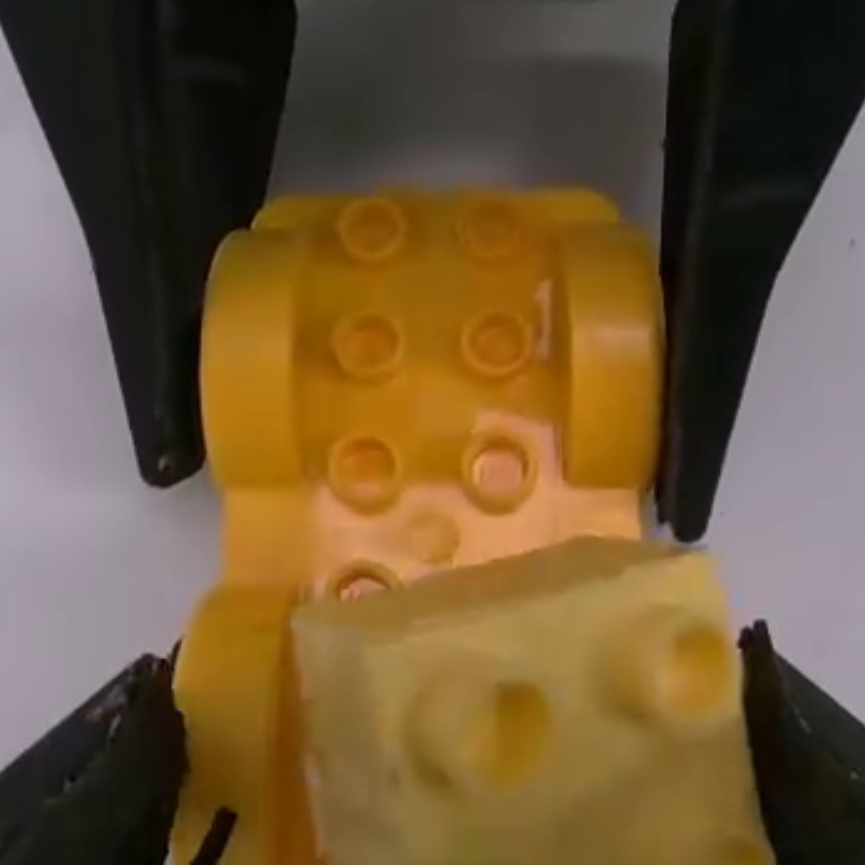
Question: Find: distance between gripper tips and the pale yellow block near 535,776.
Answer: roughly 1.9 cm

